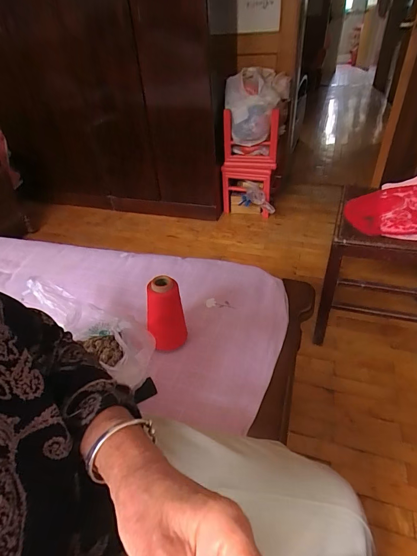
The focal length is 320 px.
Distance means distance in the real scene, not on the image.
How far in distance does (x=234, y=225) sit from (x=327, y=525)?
150.1cm

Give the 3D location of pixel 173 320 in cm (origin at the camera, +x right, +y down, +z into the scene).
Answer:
(-6.5, 7.8, 59.2)

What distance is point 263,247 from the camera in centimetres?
163.2

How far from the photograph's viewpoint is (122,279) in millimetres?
842

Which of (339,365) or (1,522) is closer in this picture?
(1,522)

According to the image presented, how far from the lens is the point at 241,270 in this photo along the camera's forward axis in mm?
868

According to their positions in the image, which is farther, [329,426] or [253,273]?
[329,426]

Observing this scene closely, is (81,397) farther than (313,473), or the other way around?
(313,473)

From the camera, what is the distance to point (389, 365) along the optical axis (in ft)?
3.535

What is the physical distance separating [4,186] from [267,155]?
1.278 meters

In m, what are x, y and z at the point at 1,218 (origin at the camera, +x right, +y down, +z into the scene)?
(-0.972, -0.282, 1.516)

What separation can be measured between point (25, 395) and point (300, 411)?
0.929 m

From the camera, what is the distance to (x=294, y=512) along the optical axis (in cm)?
36.9

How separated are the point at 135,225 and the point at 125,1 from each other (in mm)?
979

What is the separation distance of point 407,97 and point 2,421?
2016mm

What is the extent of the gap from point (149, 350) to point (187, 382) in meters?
0.094

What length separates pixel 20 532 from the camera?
21.8cm

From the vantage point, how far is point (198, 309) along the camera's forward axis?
2.399 feet

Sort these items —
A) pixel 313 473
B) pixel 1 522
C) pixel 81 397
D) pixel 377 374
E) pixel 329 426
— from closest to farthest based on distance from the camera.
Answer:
pixel 1 522 → pixel 81 397 → pixel 313 473 → pixel 329 426 → pixel 377 374

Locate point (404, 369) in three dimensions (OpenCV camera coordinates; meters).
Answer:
(0.640, 0.298, 1.053)

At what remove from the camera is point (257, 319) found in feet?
2.375

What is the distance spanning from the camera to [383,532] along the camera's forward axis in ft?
2.499

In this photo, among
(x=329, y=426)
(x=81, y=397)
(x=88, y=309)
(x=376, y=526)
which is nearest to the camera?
(x=81, y=397)
